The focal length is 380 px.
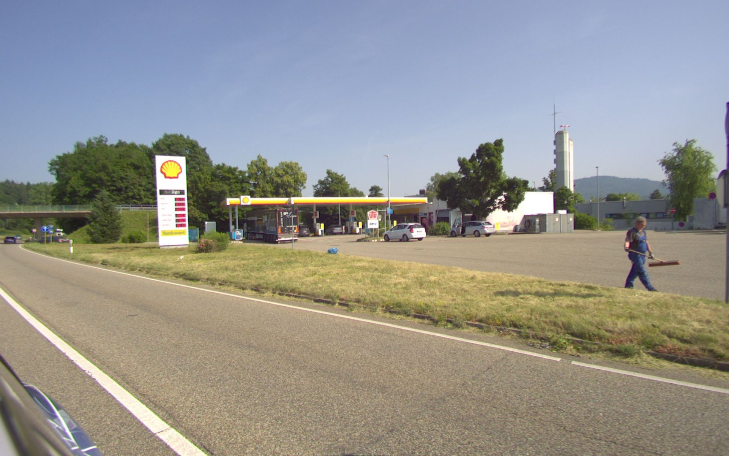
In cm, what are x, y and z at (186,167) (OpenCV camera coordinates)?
(-1349, -449, 2963)

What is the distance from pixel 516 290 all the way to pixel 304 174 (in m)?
74.2

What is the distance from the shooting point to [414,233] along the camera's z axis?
3095cm

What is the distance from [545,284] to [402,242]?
22.5 m

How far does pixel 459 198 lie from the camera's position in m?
39.7

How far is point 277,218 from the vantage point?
42777 mm

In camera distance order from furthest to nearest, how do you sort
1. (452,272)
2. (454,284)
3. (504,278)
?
(452,272), (504,278), (454,284)

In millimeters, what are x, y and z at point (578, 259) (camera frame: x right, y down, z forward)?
(8229, 1191, 14207)

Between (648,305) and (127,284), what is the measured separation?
1206 centimetres

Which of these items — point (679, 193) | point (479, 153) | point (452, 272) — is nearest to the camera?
point (452, 272)

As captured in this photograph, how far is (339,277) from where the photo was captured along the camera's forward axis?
9600 mm

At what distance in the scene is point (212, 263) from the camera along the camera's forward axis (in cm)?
1393

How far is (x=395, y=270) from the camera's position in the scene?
10.3m

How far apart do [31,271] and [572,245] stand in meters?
24.8

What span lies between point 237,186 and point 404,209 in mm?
31982

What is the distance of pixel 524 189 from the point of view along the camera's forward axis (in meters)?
38.6

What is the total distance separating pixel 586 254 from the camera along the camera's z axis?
16.0 metres

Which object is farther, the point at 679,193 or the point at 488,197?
the point at 679,193

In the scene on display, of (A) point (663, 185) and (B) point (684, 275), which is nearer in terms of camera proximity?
(B) point (684, 275)

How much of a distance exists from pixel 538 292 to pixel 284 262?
875cm

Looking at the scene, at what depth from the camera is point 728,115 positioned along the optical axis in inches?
237

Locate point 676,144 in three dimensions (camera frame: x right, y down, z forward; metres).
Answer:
(56.68, -14.29, 67.61)
